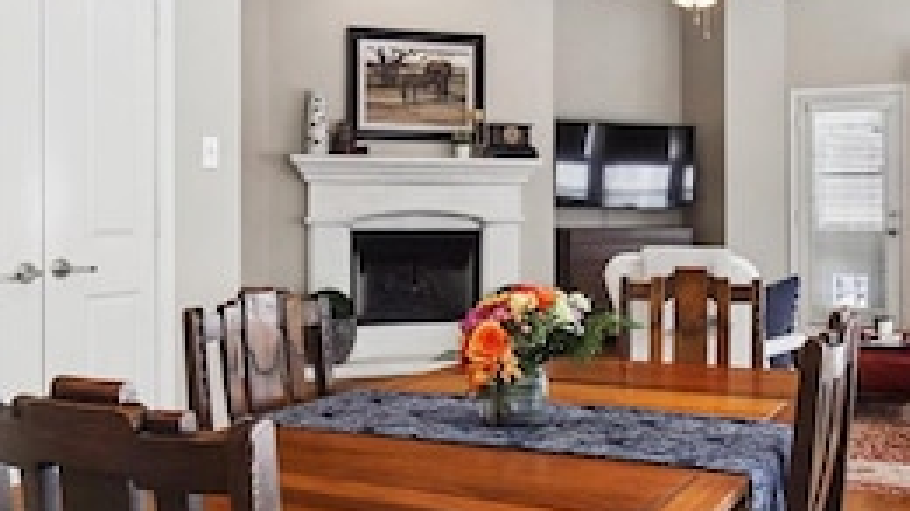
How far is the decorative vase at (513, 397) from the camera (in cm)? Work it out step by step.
Edge pixels: (476, 396), (549, 397)
Real size: about 13.6 cm
Size in the image = sqrt((549 - 476)^2 + (397 - 396)^2) = 73 px
Focal length: about 1070 px
Depth = focal length * real size / size in the image = 1070 * 13.6 / 73 = 199.3 cm
